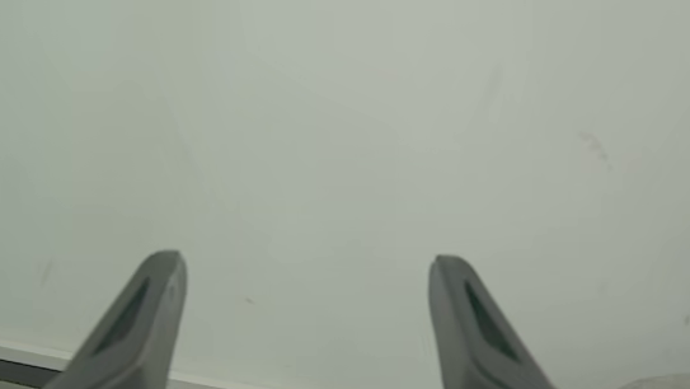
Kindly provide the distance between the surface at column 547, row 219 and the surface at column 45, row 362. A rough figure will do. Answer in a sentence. That's roughly 67 cm.
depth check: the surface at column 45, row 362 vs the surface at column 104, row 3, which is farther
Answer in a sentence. The surface at column 45, row 362 is deeper.
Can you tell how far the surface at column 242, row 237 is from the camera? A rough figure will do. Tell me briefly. Roughly 71 cm from the viewpoint.
